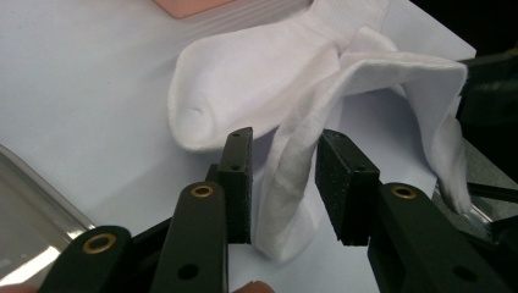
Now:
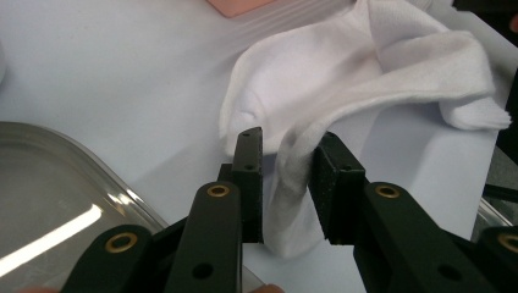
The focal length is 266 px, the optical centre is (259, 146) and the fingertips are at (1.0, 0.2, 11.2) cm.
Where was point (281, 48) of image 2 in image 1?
[230, 47]
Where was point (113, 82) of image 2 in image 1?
[46, 82]
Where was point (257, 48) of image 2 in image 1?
[203, 45]
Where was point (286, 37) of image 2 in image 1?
[235, 36]
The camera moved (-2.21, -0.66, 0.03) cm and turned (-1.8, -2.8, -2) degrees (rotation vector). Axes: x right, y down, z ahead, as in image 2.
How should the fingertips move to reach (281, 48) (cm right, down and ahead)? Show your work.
Same point in image 1: (230, 47)
Lens distortion: small
Corrected for the turn = (230, 47) rotated by (1.8, 2.8, 2) degrees = (246, 37)
Disparity in x = 246 - 281 = -35 px
Pixels from centre = 246 - 259 = -13 px
Depth = (focal length * move right - pixels from centre * move ahead) / disparity = (266 * (-2.21) - (-13) * 0.03) / (-35) = (-587.86 - (-0.39)) / (-35) = -587.47 / (-35) = 16.8 cm
Right of the camera = (x - centre x) * depth / focal length = (281 - 259) * 16.8 / 266 = 1.4 cm
Down from the camera = (y - centre y) * depth / focal length = (48 - 146) * 16.8 / 266 = -6.2 cm
Offset = (right, down, depth) - fingertips = (1.4, -6.2, 16.8) - (1.0, 0.2, 11.2) = (0.4, -6.4, 5.6) cm
Is that point where the fingertips would close? no
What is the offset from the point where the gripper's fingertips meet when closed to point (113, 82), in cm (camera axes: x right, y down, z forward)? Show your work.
Same point in image 1: (46, 82)
Lens distortion: small
Corrected for the turn = (46, 82) rotated by (1.8, 2.8, 2) degrees = (67, 69)
Disparity in x = 67 - 113 = -46 px
Pixels from centre = 67 - 259 = -192 px
Depth = (focal length * move right - pixels from centre * move ahead) / disparity = (266 * (-2.21) - (-192) * 0.03) / (-46) = (-587.86 - (-5.76)) / (-46) = -582.1 / (-46) = 12.7 cm
Right of the camera = (x - centre x) * depth / focal length = (113 - 259) * 12.7 / 266 = -7.0 cm
Down from the camera = (y - centre y) * depth / focal length = (82 - 146) * 12.7 / 266 = -3.1 cm
Offset = (right, down, depth) - fingertips = (-7.0, -3.1, 12.7) - (1.0, 0.2, 11.2) = (-8.0, -3.3, 1.5) cm
Is that point where the fingertips would close? no
